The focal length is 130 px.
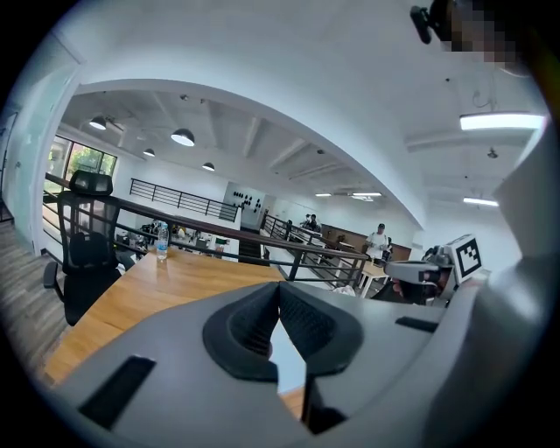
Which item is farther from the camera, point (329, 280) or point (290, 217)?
point (290, 217)

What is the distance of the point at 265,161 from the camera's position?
6183 mm

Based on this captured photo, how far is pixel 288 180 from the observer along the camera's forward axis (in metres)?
7.204

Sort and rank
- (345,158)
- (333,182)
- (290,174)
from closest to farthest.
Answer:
(345,158), (333,182), (290,174)

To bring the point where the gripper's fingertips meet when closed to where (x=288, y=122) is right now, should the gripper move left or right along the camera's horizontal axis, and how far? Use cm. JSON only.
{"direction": "right", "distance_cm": 9.9}

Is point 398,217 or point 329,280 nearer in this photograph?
point 329,280

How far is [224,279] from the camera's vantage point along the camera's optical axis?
0.750 meters

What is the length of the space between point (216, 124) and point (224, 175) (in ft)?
8.301

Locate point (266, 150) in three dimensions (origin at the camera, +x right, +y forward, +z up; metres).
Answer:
(-0.461, 5.052, 2.895)

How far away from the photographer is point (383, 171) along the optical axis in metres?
1.704

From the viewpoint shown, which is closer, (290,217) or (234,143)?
(234,143)

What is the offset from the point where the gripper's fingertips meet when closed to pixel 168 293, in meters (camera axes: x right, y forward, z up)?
(-0.509, 0.345, -0.285)

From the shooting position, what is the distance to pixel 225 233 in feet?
3.548

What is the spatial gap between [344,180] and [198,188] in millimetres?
6731

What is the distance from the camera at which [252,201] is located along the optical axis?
7186 mm

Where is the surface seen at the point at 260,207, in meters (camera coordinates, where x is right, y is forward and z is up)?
(-0.985, 7.410, 0.698)

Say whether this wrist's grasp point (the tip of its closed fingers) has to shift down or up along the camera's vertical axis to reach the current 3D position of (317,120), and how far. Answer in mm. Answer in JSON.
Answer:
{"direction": "up", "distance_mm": 1115}

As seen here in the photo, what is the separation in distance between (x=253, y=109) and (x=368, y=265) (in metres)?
3.247

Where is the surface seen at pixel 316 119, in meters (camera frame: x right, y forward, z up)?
(0.410, 1.167, 1.068)

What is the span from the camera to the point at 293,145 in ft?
13.724

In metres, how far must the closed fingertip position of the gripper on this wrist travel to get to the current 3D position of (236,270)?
0.910

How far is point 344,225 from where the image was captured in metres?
6.291

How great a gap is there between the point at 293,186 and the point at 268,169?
1758mm

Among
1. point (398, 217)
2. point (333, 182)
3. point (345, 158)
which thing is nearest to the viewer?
point (345, 158)

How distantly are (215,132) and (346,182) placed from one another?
5.742 m

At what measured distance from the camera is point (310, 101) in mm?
1122

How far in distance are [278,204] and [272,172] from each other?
1770mm
